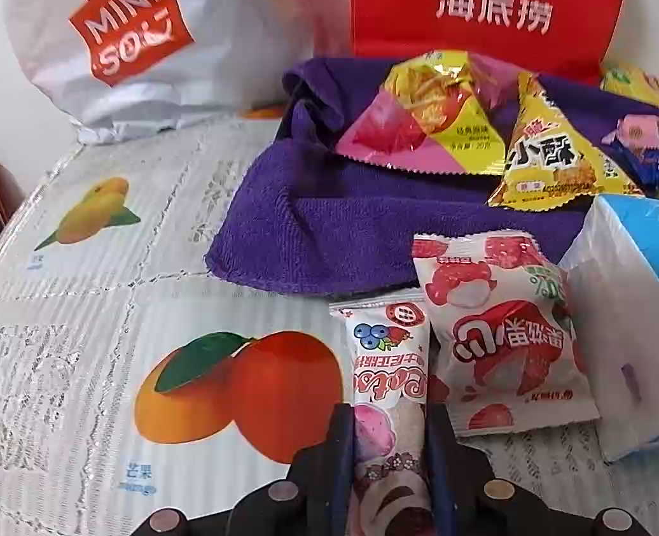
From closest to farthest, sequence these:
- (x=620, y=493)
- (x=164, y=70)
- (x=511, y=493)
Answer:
1. (x=511, y=493)
2. (x=620, y=493)
3. (x=164, y=70)

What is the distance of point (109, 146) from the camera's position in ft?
0.993

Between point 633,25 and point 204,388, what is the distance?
21.65 inches

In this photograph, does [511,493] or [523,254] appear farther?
[523,254]

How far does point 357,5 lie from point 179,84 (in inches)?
5.94

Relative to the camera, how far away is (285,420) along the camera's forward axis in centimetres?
12.7

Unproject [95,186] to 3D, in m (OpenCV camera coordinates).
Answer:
(-0.178, -0.066, 0.254)

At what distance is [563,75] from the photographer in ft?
0.881

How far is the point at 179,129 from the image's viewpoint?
29.6 cm

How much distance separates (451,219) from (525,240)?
2.9cm

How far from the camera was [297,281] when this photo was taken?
0.455 ft

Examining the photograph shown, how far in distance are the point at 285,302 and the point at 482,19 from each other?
27.1 cm

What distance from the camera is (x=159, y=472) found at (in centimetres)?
11.6

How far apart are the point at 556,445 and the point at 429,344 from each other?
6.0 cm

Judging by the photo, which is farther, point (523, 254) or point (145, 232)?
point (145, 232)

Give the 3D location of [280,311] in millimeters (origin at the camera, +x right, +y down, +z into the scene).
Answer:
(-20, 17, 159)

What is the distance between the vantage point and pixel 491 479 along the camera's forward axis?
0.072 metres

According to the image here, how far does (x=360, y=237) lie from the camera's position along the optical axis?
0.141 m

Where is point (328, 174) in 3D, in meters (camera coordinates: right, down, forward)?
(-0.001, -0.050, 0.206)

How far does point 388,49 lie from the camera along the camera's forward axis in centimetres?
28.6

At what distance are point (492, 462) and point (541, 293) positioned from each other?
0.195 feet

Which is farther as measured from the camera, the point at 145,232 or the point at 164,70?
the point at 164,70

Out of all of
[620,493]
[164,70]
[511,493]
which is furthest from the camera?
[164,70]
